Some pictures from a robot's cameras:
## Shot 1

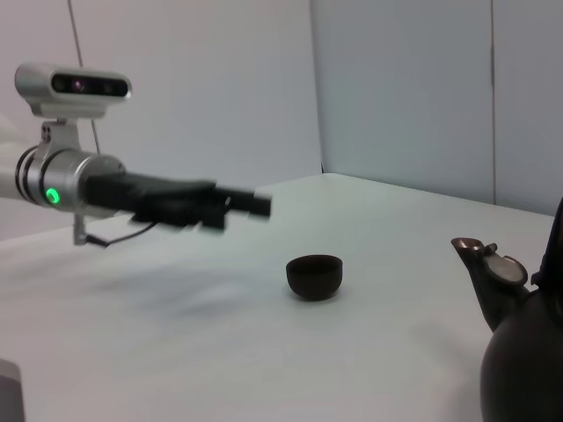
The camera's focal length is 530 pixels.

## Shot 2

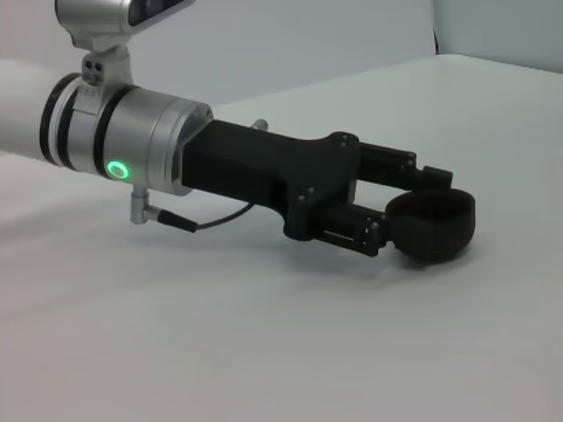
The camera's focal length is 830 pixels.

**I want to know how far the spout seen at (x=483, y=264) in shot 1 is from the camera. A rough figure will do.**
12 inches

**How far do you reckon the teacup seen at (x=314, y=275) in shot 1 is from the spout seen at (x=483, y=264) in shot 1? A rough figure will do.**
7 inches

